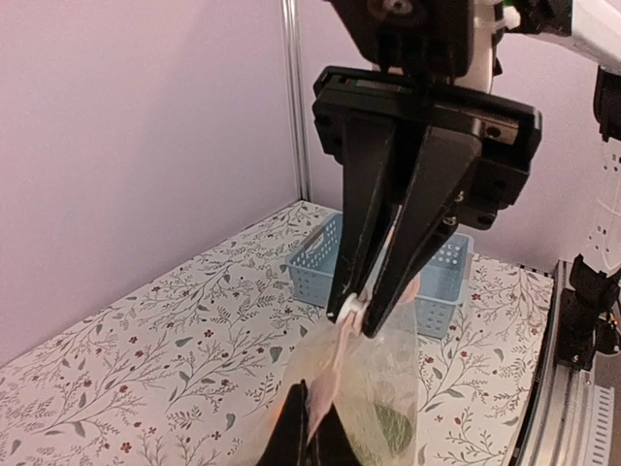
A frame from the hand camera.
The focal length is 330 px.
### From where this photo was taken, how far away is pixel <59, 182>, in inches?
18.7 inches

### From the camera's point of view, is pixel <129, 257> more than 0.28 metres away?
Yes

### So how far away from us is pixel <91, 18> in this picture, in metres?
0.425 metres

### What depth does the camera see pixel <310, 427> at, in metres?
0.069 metres

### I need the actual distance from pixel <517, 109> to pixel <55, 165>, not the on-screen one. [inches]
25.1 inches

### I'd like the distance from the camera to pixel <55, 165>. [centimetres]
46.1 centimetres

